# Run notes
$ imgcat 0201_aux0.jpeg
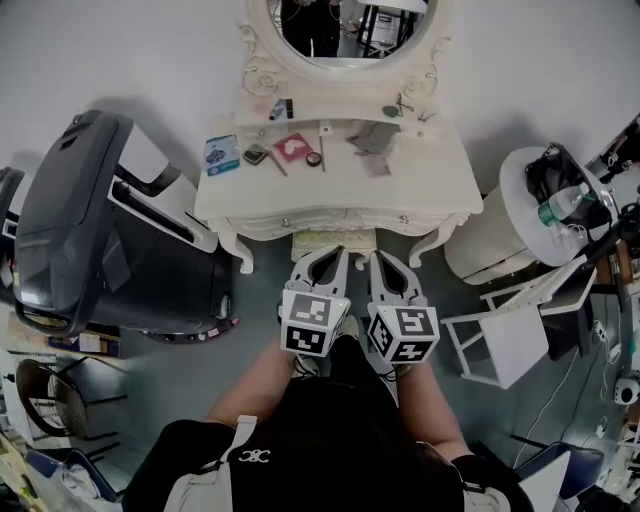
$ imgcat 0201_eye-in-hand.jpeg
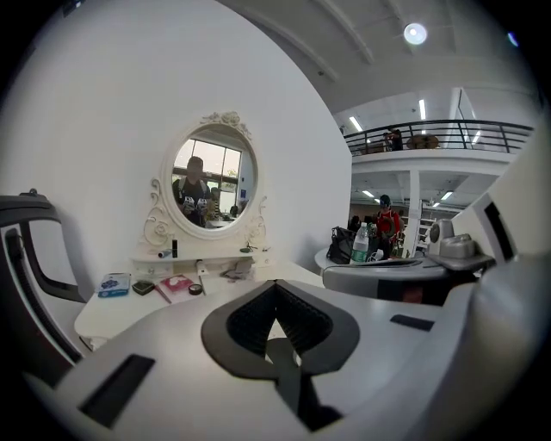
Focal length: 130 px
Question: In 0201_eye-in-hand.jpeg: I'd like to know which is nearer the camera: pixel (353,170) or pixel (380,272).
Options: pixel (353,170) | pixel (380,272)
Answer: pixel (380,272)

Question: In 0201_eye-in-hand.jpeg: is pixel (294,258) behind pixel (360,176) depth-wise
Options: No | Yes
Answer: No

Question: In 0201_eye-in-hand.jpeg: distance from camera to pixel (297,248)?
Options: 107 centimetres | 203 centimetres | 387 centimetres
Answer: 107 centimetres

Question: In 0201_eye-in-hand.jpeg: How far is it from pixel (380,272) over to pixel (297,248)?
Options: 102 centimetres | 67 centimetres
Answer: 102 centimetres

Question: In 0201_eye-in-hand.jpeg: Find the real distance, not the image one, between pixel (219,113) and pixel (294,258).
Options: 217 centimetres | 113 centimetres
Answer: 113 centimetres

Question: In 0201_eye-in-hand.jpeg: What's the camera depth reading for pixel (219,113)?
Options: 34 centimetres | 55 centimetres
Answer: 55 centimetres

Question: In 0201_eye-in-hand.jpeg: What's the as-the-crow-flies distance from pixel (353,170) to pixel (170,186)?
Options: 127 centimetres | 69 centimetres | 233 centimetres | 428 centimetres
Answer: 428 centimetres

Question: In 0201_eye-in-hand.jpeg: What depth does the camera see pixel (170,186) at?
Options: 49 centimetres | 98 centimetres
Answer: 49 centimetres

